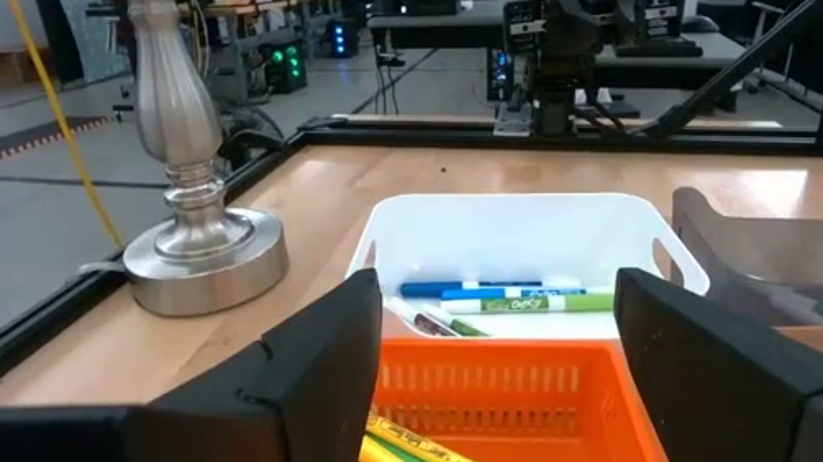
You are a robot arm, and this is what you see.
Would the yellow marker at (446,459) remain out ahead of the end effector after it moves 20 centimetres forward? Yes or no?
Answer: no
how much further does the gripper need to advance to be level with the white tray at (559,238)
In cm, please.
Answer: I'd say 26.7 centimetres.
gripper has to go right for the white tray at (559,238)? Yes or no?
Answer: yes
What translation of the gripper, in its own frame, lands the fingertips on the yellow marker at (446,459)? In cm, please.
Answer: It's 1.0 centimetres to the left, 14.7 centimetres down and 9.5 centimetres forward.
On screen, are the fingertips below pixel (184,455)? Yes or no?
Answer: No.
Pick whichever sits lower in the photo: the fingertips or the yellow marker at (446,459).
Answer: In the photo, the yellow marker at (446,459) appears lower than the fingertips.
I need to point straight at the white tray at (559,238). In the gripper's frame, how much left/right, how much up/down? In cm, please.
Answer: Aligning the claw with the white tray at (559,238) in the gripper's frame takes 7.4 centimetres to the right and 11.1 centimetres down.
